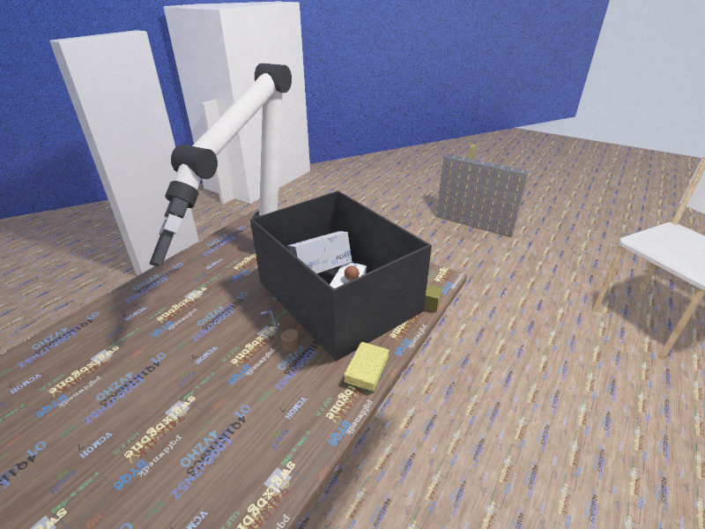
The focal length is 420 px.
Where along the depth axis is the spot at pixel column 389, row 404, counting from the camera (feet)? 6.0ft
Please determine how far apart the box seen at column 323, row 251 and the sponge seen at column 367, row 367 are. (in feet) 1.2ft
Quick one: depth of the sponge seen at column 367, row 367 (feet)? 3.2ft
